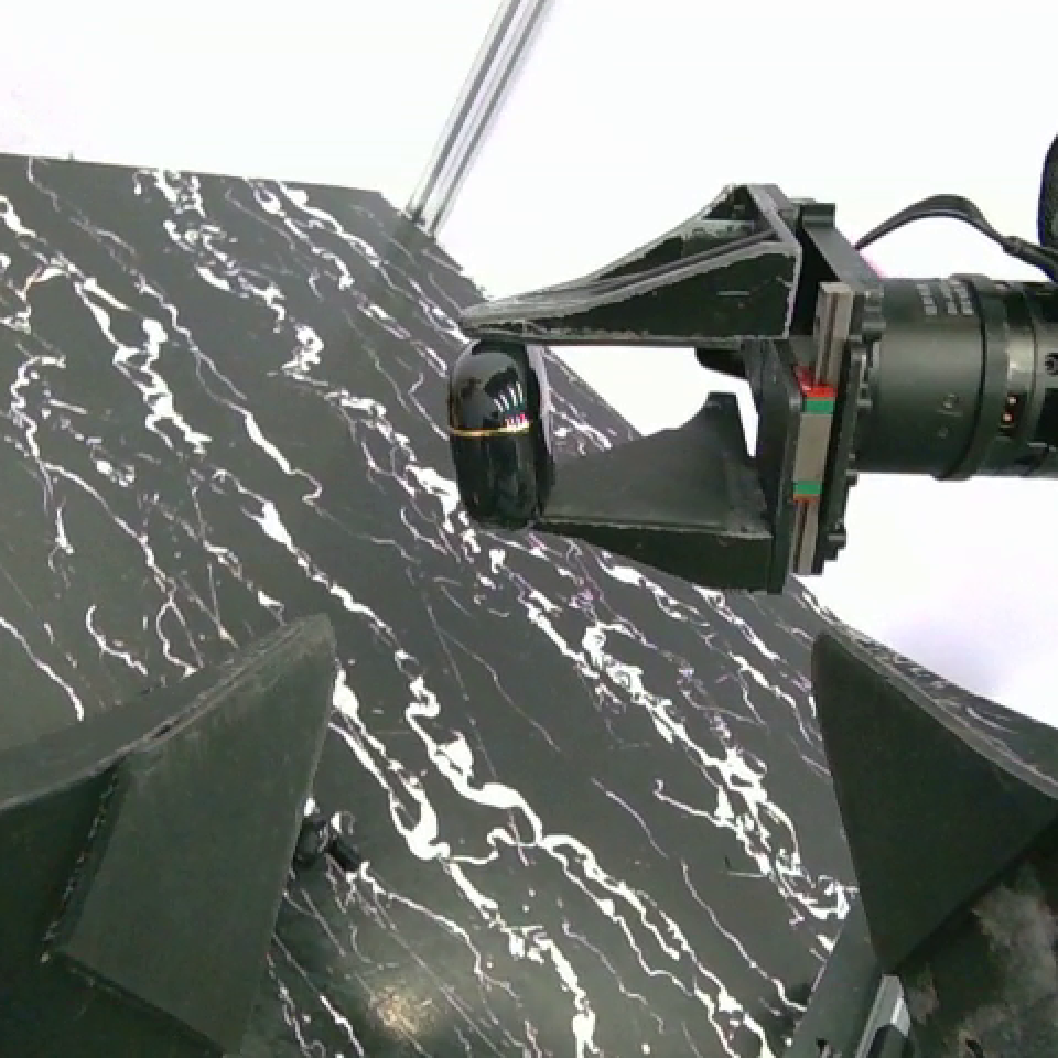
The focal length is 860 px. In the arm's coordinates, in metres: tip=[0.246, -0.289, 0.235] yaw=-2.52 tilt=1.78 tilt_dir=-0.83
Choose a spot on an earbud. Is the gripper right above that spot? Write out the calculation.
Earbud: pixel (501, 441)
Where the gripper would land: below the image
Error right in the image ~ -0.018 m
Error up in the image ~ 0.059 m
Image right, in the arm's axes = (cos(yaw), sin(yaw)) = (cos(-2.52), sin(-2.52)) = (-0.813, -0.582)
Image up, in the arm's axes = (-sin(yaw), cos(yaw)) = (0.582, -0.813)
Move = error right * image right + error up * image up = -0.018 * (-0.813, -0.582) + 0.059 * (0.582, -0.813) = (0.049, -0.037) m
Goal = tip + move = (0.246, -0.289) + (0.049, -0.037) = (0.295, -0.326) m
Length of the move = sqrt(0.049**2 + (-0.037)**2) = 0.061 m
Lined up (within 0.02 m)? 0.061 >= 0.02, so no
